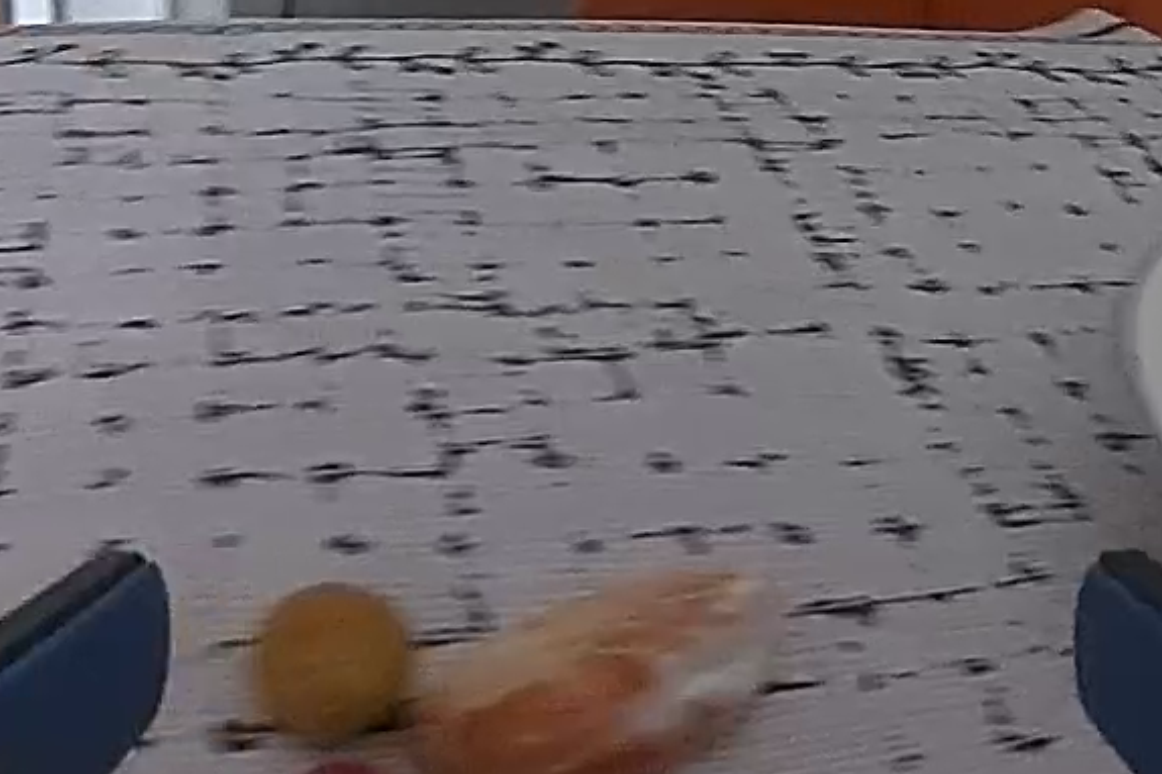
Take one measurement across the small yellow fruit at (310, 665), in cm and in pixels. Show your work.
Real span ≈ 2.6 cm
Endpoints: (253, 665), (415, 665)
Span in the image = 415 - 253 = 162 px
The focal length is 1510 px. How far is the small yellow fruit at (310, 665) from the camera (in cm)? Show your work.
Distance = focal length × real span / span in the image = 1510 × 2.6 / 162 = 24.2 cm
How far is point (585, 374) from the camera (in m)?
0.33
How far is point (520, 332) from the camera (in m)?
0.34
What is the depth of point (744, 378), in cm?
32.8
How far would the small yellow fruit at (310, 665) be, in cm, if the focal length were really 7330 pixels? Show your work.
Distance = focal length × real span / span in the image = 7330 × 2.6 / 162 = 117.6 cm
